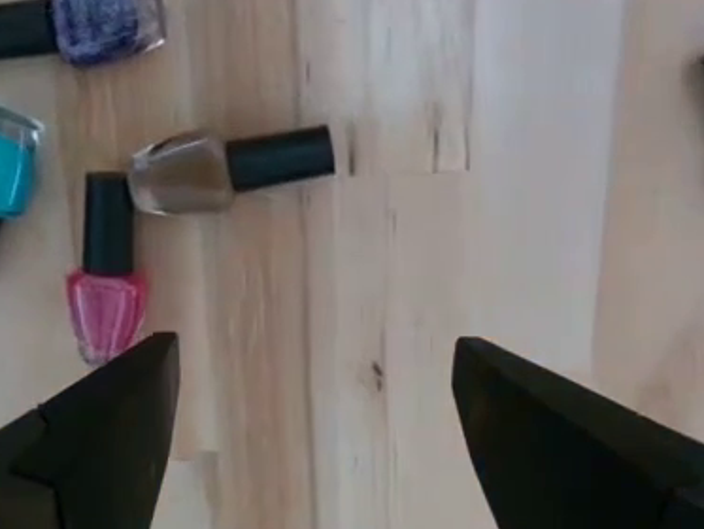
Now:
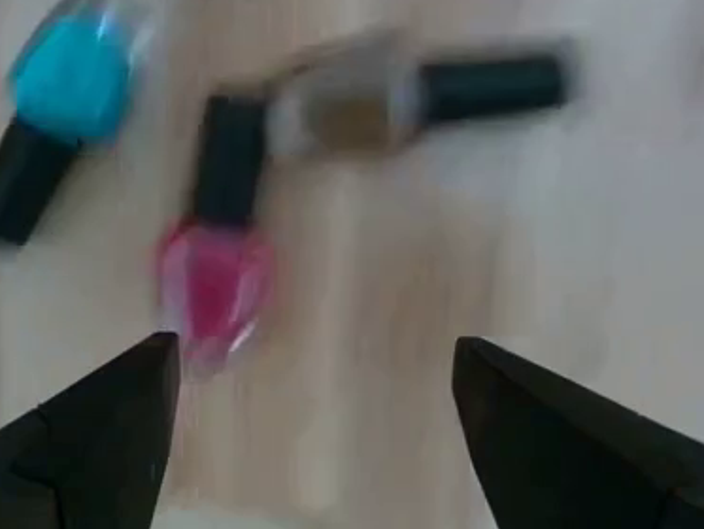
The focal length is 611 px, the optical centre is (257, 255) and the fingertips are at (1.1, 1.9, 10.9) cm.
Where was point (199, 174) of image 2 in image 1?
[86, 232]
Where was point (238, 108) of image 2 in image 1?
[108, 183]
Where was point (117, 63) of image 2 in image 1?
[21, 159]
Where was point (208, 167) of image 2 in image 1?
[93, 229]
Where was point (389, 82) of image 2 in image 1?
[210, 160]
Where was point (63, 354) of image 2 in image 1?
[12, 365]
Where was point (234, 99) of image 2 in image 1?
[104, 176]
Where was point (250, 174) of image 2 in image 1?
[125, 231]
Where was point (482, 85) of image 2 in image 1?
[273, 159]
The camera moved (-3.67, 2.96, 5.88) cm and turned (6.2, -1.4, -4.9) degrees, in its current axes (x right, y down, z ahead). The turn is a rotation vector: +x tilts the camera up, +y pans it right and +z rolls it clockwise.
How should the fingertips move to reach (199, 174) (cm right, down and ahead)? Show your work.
In image 1: (86, 232)
Lens distortion: small
Corrected for the turn = (86, 232) rotated by (-6.2, 1.4, 4.9) degrees = (102, 284)
Disparity in y = 284 − 174 = 110 px
Pixels from centre = 284 − 255 = 29 px
Depth = (focal length × move down − pixels from centre × move ahead) / disparity = (611 × 2.96 − 29 × 5.88) / 110 = (1808.56 − 170.52) / 110 = 1638.04 / 110 = 14.9 cm
Right of the camera = (x − centre x) × depth / focal length = (199 − 257) × 14.9 / 611 = -1.4 cm
Down from the camera = (y − centre y) × depth / focal length = (174 − 255) × 14.9 / 611 = -2.0 cm
From the fingertips = (right, down, depth) − fingertips = (-1.4, -2.0, 14.9) − (1.1, 1.9, 10.9) = (-2.5, -3.9, 4.0) cm
Between the fingers? no
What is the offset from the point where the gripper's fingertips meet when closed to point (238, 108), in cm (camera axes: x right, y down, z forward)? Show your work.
In image 1: (108, 183)
Lens distortion: small
Corrected for the turn = (108, 183) rotated by (-6.2, 1.4, 4.9) degrees = (129, 238)
Disparity in y = 238 − 108 = 130 px
Pixels from centre = 238 − 255 = -17 px
Depth = (focal length × move down − pixels from centre × move ahead) / disparity = (611 × 2.96 − (-17) × 5.88) / 130 = (1808.56 − (-99.96)) / 130 = 1908.52 / 130 = 14.7 cm
Right of the camera = (x − centre x) × depth / focal length = (238 − 257) × 14.7 / 611 = -0.5 cm
Down from the camera = (y − centre y) × depth / focal length = (108 − 255) × 14.7 / 611 = -3.5 cm
From the fingertips = (right, down, depth) − fingertips = (-0.5, -3.5, 14.7) − (1.1, 1.9, 10.9) = (-1.6, -5.4, 3.8) cm
Between the fingers? no
